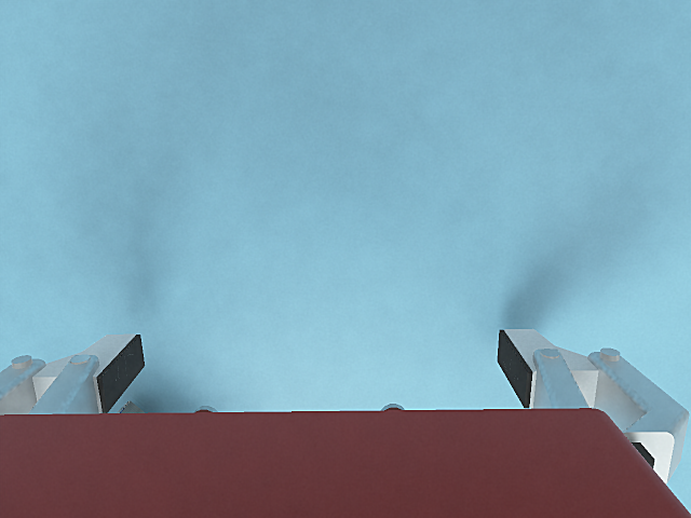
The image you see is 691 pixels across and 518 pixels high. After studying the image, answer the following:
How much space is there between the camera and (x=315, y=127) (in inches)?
5.72

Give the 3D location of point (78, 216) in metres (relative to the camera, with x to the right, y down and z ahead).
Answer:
(-0.081, -0.013, 0.157)

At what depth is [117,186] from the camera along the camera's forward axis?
0.505ft

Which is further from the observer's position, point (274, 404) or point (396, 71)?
point (274, 404)

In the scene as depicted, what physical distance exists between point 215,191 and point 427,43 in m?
0.072

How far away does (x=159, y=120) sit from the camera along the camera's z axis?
148mm

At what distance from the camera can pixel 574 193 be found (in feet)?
0.479

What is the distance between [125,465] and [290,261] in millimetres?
89

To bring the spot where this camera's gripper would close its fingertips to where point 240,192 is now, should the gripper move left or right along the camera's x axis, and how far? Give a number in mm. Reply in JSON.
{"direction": "left", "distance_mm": 23}

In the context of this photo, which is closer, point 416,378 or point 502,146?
point 502,146

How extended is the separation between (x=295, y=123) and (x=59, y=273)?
8.9cm

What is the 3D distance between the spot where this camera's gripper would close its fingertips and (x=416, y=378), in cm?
3.4

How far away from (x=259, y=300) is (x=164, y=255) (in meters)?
0.032

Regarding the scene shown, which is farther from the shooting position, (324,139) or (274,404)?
(274,404)

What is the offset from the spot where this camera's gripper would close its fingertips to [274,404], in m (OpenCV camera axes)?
(-0.016, 0.022, 0.017)

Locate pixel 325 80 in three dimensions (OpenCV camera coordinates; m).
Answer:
(-0.005, -0.049, 0.142)

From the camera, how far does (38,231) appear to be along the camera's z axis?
0.524 feet

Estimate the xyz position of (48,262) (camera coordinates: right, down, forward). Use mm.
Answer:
(-93, 1, 162)

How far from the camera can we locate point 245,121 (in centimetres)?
14.6

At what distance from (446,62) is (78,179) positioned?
11.1 cm

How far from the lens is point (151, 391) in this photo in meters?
0.173

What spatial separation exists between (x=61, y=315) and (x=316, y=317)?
0.273 feet

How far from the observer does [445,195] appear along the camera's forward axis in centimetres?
14.8

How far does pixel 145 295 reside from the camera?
0.163m

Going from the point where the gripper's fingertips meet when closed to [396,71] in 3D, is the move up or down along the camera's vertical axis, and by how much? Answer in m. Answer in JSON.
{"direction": "up", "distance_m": 0.077}
